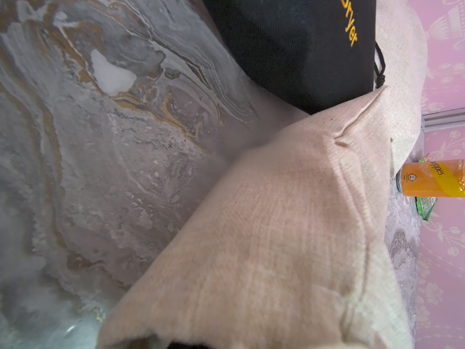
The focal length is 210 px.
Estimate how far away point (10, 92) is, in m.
0.089
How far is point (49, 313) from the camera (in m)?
0.097
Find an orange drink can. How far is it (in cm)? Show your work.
Pixel: (437, 178)
Edge pixels: (436, 161), (436, 196)
Size in pixels = 196 - 161 = 35 px
Physical size ~ 6.2 cm
Distance = focal length * physical size / size in pixels = 210 * 6.2 / 35 = 37.2 cm
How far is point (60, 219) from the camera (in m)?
0.099
